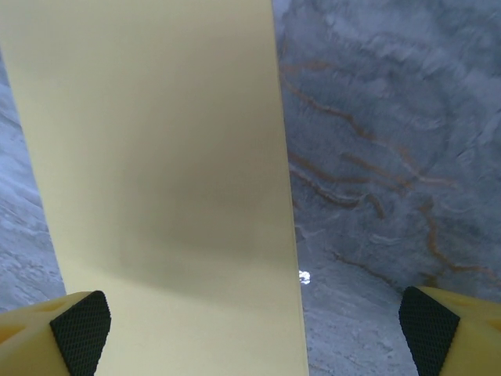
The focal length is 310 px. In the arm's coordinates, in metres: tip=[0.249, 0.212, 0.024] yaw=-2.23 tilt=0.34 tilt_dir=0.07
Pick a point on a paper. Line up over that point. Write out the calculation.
Paper: at (164, 180)
Going straight down, the gripper lands at: (263, 282)
Gap right in the image ≈ -0.034 m
Gap up in the image ≈ 0.036 m
Image right, in the arm's axes = (cos(yaw), sin(yaw)) = (cos(-2.23), sin(-2.23)) = (-0.612, -0.790)
Image up, in the arm's axes = (-sin(yaw), cos(yaw)) = (0.790, -0.612)
Move = gap right × image right + gap up × image up = -0.034 × (-0.612, -0.790) + 0.036 × (0.790, -0.612) = (0.049, 0.005) m
Target = tip + move = (0.249, 0.212) + (0.049, 0.005) = (0.298, 0.217) m
Distance to move = √(0.049² + 0.005²) = 0.049 m
Lined up before the move (within 0.02 m)? 0.049 ≥ 0.02, so no
